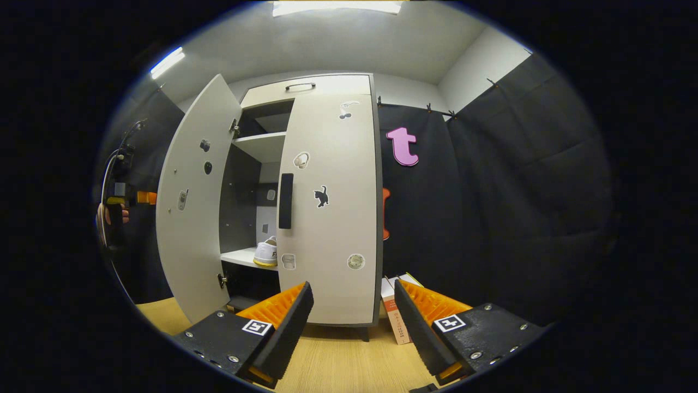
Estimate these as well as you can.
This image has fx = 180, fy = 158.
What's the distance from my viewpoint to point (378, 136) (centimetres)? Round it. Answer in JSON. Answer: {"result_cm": 45}
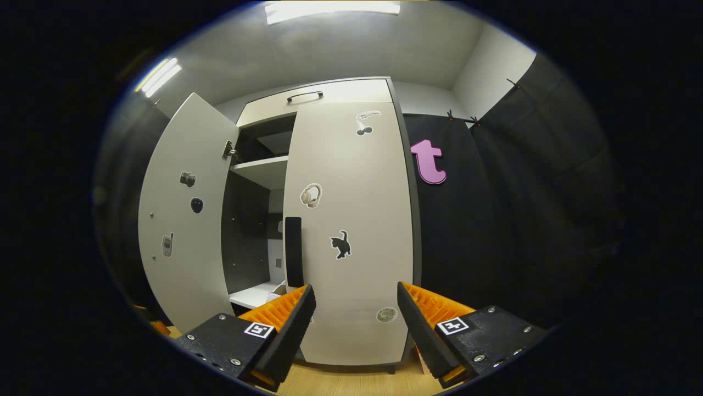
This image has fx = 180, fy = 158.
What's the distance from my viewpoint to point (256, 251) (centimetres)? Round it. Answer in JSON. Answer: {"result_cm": 57}
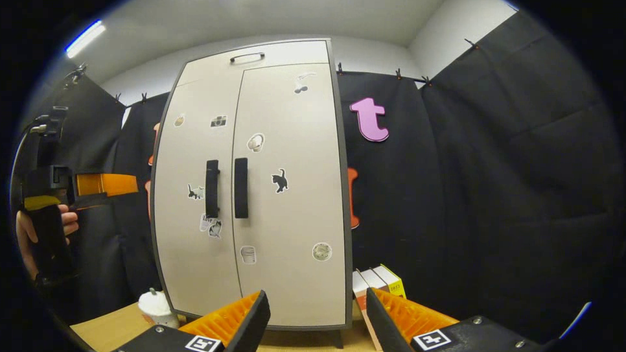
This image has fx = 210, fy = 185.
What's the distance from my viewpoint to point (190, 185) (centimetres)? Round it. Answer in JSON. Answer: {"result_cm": 46}
